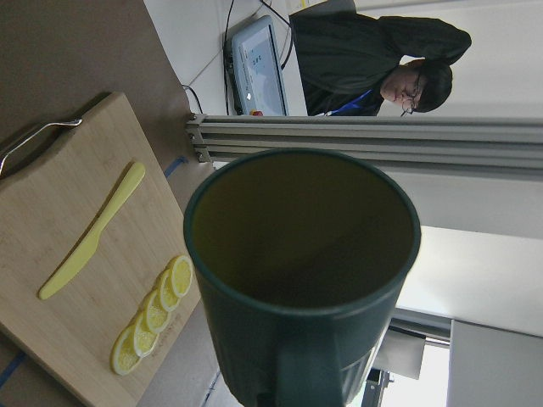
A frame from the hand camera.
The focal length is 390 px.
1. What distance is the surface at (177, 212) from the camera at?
54 centimetres
